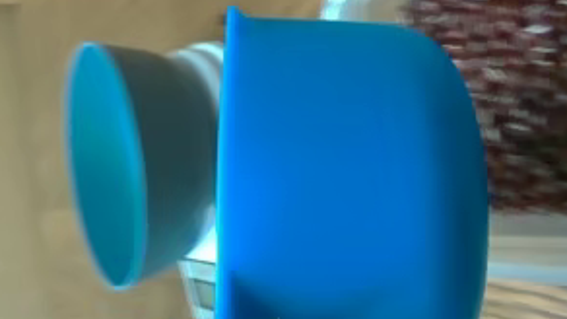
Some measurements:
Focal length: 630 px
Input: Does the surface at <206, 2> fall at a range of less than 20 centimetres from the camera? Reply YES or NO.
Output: NO.
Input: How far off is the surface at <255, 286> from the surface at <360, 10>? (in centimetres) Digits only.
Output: 16.1
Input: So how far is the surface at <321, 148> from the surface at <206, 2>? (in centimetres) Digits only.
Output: 39.5
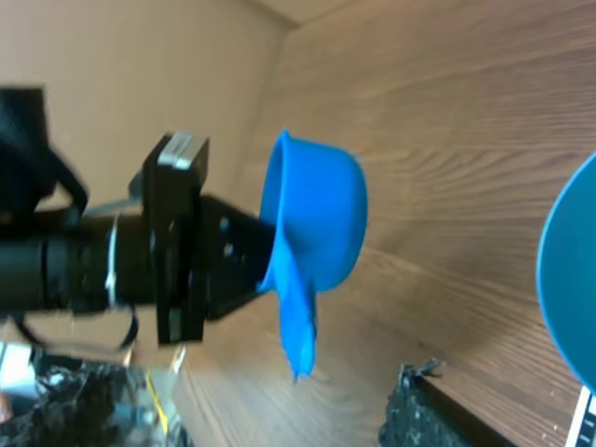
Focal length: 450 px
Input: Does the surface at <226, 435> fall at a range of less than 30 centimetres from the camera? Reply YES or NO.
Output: NO.
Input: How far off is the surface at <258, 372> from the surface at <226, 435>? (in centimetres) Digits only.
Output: 12.5
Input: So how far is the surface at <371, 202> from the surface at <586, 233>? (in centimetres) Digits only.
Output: 30.2
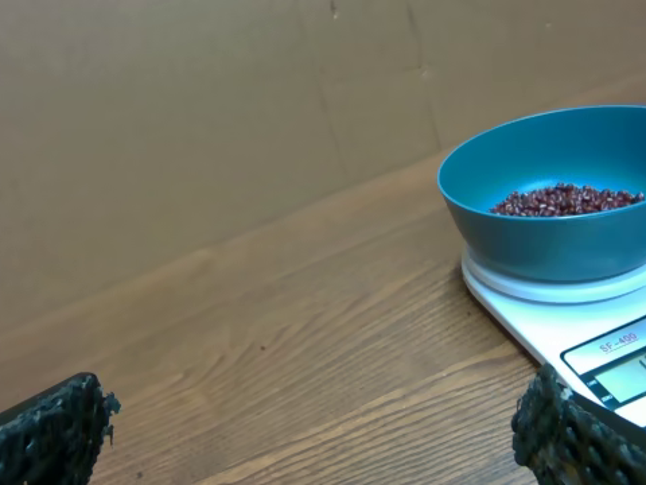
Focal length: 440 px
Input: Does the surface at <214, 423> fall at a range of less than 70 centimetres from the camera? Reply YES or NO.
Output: YES.
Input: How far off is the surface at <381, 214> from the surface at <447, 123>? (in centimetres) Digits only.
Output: 20.6
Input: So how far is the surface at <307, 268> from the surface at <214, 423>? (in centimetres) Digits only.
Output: 19.4
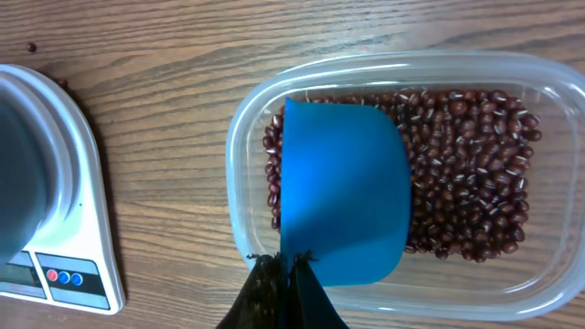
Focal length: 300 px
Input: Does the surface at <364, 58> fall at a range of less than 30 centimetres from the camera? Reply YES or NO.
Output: YES.
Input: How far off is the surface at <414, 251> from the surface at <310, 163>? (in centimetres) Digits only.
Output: 10.0
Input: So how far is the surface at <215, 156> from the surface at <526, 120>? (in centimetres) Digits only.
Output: 19.0
